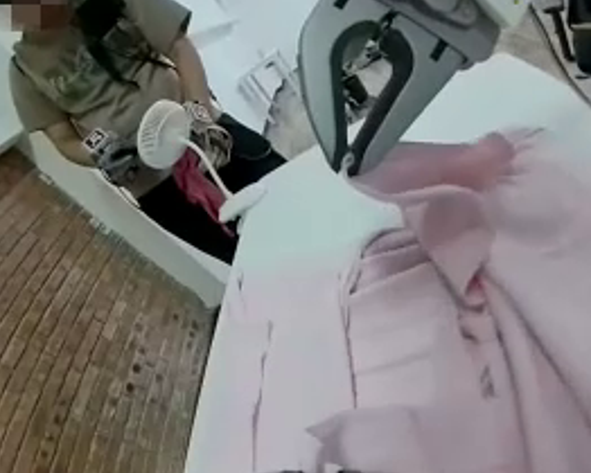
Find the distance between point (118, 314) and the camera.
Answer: 1.395 m
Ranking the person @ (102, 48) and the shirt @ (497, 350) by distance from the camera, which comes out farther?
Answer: the person
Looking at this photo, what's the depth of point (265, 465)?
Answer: 0.265 m
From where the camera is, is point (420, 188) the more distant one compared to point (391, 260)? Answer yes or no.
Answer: no
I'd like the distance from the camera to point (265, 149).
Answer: 1.078 m
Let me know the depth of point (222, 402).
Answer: 0.359 m
